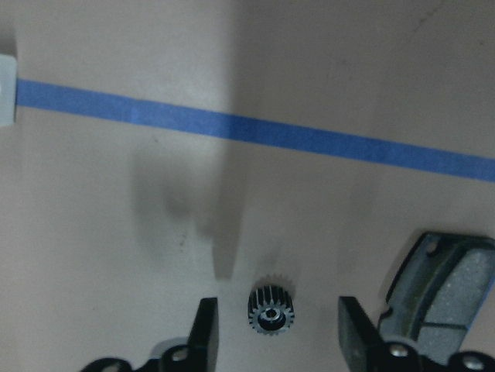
Q1. Where along the depth axis is the bearing gear, counting from the camera? Tell me briefly.
A1. The camera is separated from the bearing gear by 166mm.

Q2. How wide must the gripper open to fit around the bearing gear? Tell me briefly.
A2. The span of the bearing gear from edge to edge is 21mm.

